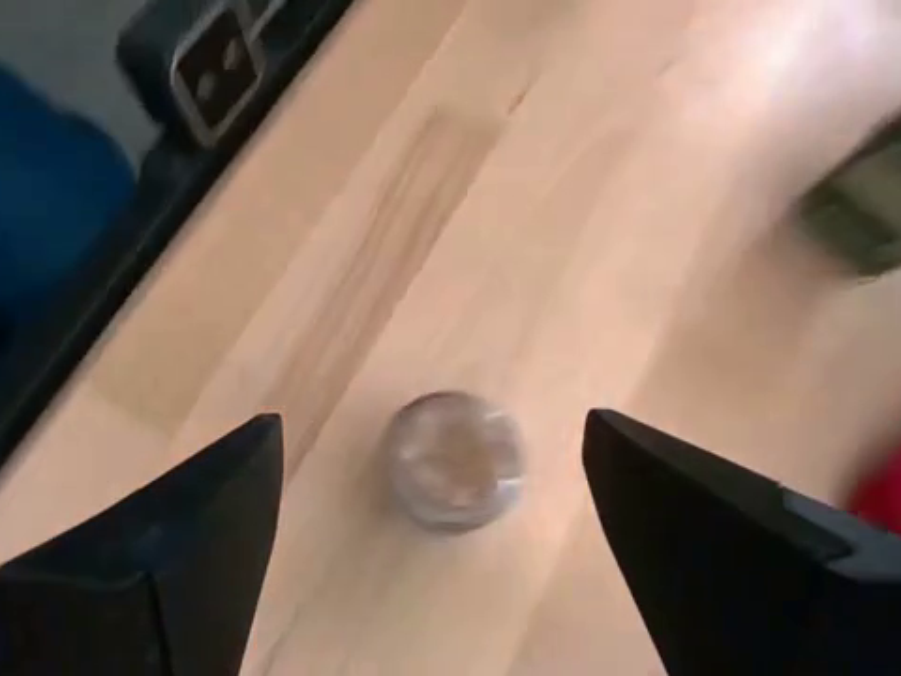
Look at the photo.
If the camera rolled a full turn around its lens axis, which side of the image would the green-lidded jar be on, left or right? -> right
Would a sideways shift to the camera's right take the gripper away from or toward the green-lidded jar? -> toward
